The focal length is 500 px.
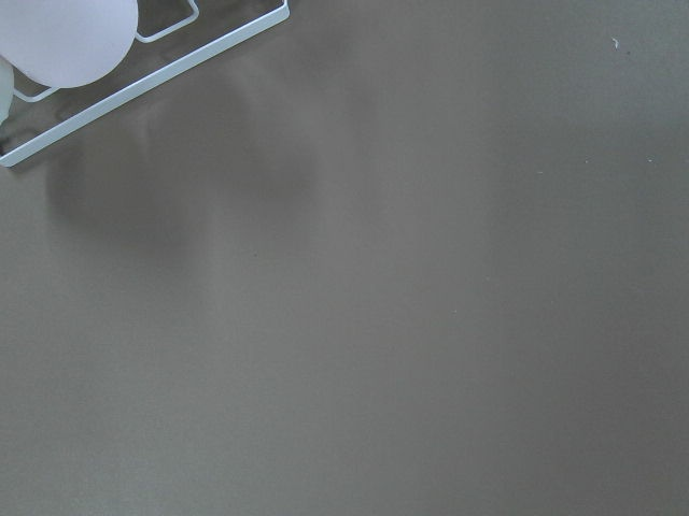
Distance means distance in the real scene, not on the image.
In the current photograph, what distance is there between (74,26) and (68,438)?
0.259m

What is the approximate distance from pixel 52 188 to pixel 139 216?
6.5 cm

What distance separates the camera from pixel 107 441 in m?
0.336

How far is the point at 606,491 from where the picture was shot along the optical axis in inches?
12.86

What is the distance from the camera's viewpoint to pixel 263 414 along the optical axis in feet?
1.098

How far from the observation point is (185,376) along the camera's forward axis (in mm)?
338

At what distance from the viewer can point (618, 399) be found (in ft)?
1.082

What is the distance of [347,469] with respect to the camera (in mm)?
331

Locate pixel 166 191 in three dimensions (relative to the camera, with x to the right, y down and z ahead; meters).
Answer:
(-0.123, -0.048, 0.345)

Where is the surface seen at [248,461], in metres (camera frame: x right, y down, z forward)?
(-0.064, 0.134, 0.333)

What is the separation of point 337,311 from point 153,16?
24.3 centimetres

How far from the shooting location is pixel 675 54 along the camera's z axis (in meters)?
0.342

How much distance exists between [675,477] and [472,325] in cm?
16.6

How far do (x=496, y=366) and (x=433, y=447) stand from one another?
0.069 m

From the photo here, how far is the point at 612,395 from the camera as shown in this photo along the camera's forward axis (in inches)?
13.00

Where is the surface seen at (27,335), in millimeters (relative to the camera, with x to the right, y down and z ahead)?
(-217, 51, 342)

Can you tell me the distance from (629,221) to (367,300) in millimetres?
184

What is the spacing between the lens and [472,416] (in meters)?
0.331
